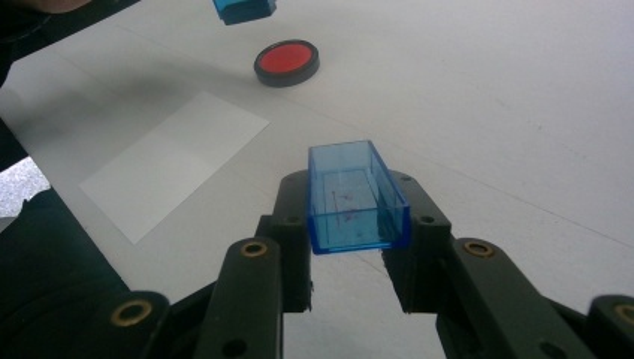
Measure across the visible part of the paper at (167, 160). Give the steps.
Actual size ≈ 14.7 cm
Endpoints: (107, 214), (231, 104)
Size in the image = sqrt((231 - 107)^2 + (214 - 104)^2) = 166 px
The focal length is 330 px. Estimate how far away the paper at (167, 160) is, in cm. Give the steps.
Depth = focal length * actual size / size in the image = 330 * 14.7 / 166 = 29.2 cm
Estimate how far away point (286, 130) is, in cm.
28.6
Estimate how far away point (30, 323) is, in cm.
20.8
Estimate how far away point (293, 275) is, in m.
0.078
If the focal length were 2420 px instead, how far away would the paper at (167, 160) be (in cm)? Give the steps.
Depth = focal length * actual size / size in the image = 2420 * 14.7 / 166 = 214.3 cm
